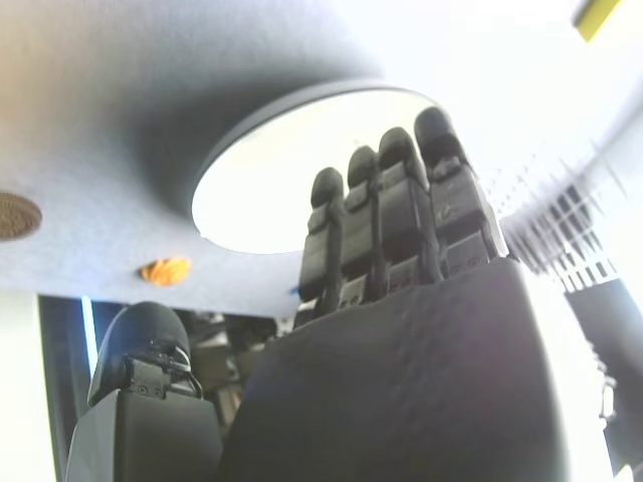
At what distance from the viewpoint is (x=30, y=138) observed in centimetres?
15.0

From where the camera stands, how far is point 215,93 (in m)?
0.169

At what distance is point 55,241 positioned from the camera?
226 mm

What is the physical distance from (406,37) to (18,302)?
61.9 centimetres

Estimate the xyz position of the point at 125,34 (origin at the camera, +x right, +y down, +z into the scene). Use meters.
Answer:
(-0.086, -0.087, 0.127)

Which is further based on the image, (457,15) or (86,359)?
(86,359)

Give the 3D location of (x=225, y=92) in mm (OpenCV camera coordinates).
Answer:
(-61, -84, 170)

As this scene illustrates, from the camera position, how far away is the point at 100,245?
251 mm

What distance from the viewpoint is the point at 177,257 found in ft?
1.038

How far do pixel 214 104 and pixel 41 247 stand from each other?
0.552ft

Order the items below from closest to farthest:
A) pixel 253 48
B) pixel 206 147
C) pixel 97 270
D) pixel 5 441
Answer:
pixel 253 48 → pixel 206 147 → pixel 97 270 → pixel 5 441

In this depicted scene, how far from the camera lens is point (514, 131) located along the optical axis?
0.336m

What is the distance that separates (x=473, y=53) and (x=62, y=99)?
0.748 feet

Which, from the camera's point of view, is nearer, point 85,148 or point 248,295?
point 85,148

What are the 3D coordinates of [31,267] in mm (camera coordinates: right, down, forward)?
(-233, 9, 242)

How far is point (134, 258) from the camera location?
28.6 centimetres

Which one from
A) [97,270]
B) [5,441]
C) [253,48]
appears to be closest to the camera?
[253,48]

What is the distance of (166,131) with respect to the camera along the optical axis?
0.178m

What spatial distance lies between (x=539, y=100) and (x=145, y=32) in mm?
312

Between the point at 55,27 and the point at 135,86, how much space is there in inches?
1.38

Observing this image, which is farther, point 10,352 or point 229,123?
point 10,352

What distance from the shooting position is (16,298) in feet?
1.556

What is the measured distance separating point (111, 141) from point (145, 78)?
4.4 cm
